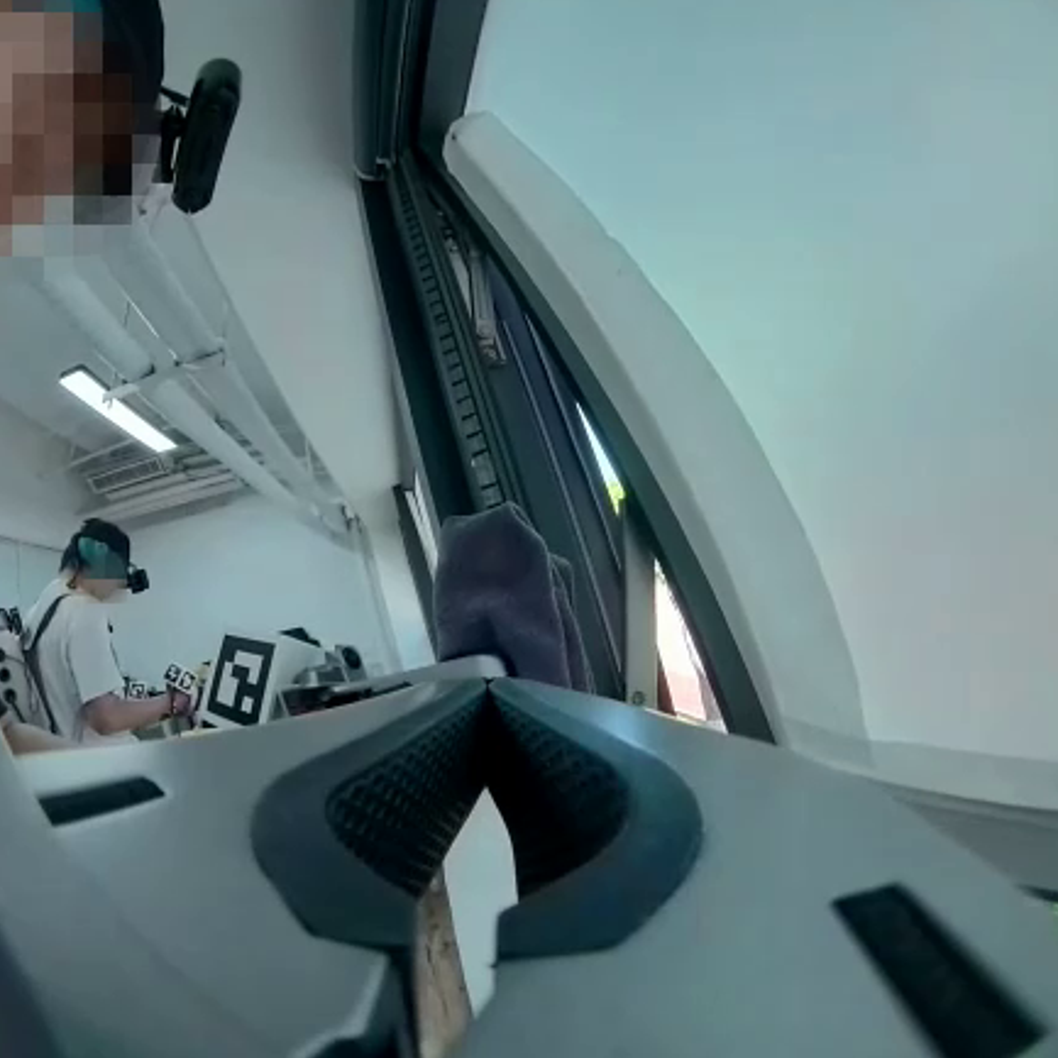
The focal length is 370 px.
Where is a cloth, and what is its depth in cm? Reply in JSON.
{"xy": [502, 590], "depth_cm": 21.3}
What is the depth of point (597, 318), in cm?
28.9
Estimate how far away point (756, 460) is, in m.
0.213
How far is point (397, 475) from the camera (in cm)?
176.3
